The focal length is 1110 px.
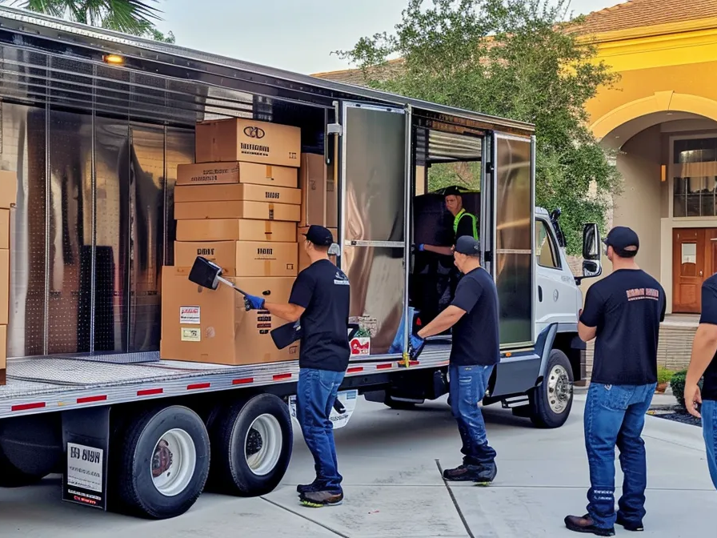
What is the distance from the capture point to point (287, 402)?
818 cm

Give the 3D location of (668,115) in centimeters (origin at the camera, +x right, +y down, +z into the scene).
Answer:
(644, -320, 2398)

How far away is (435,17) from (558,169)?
288cm

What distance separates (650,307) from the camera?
6.84 metres

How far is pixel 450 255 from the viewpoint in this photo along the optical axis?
1002cm

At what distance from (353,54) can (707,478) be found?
954 centimetres

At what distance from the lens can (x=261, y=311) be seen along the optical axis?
7.92 meters

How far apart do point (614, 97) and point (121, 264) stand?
1639cm

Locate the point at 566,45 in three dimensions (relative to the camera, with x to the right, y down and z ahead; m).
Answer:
(3.07, -3.33, 16.95)

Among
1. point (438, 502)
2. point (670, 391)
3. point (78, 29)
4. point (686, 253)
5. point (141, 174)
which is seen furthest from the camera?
point (686, 253)

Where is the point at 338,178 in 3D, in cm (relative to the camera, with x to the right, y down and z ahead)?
(-15, -66, 814)

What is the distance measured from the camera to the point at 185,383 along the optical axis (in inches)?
276

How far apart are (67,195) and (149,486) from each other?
3.10 meters

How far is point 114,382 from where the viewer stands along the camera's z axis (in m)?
6.58

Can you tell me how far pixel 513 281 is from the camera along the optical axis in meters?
10.3

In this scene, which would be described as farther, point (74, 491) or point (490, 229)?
point (490, 229)

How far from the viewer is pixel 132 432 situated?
664 cm

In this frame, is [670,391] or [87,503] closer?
[87,503]

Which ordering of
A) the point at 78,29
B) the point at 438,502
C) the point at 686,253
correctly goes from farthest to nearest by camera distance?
the point at 686,253
the point at 438,502
the point at 78,29

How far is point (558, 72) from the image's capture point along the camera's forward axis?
56.6ft

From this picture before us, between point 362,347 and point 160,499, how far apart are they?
220cm

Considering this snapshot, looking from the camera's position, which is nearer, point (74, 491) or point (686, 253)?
point (74, 491)

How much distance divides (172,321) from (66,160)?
1785 mm
